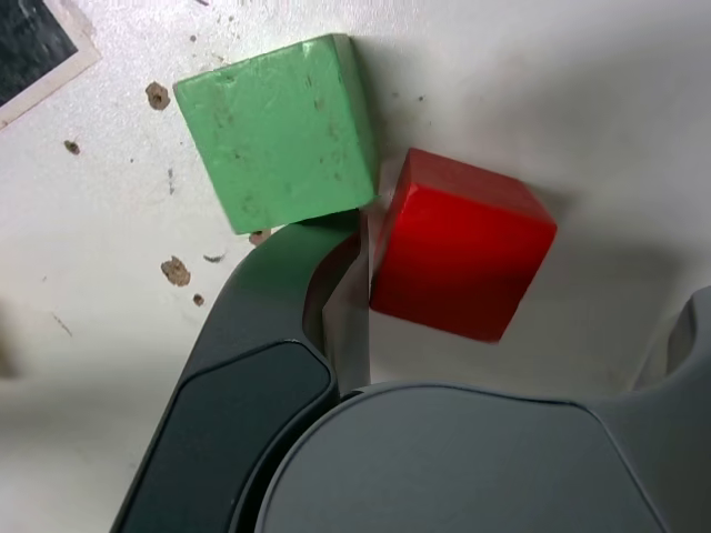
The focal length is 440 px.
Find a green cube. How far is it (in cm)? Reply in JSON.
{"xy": [279, 133], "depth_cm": 10.2}
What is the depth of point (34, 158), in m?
0.156
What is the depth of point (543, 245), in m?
0.109
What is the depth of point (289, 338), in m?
0.077
